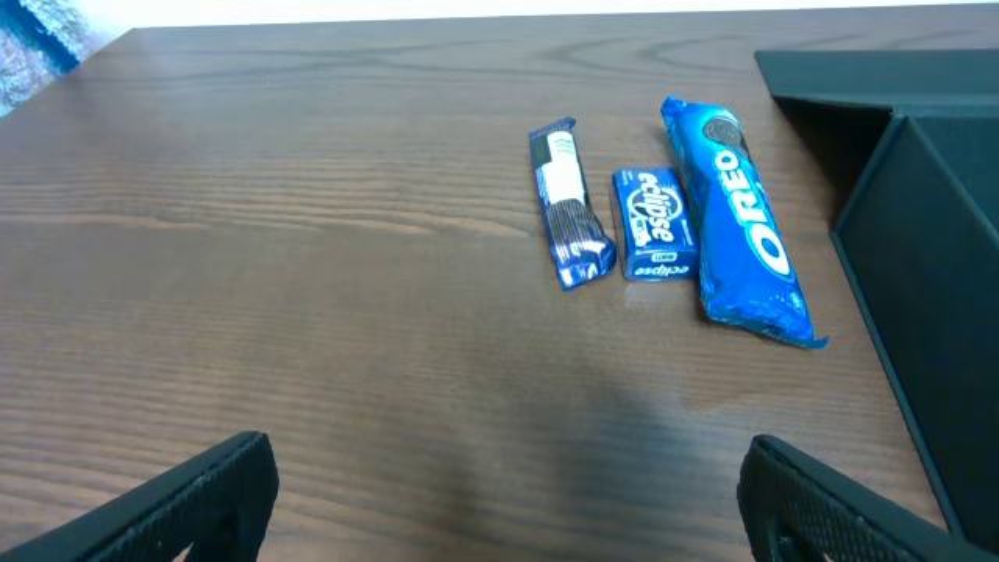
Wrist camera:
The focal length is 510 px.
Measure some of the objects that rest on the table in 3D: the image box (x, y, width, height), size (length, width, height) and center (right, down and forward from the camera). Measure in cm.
1. dark blue snack bar: [529, 117, 88, 173], [12.7, 3.4, 2.8], [4.1, -5.0, 31.6] cm

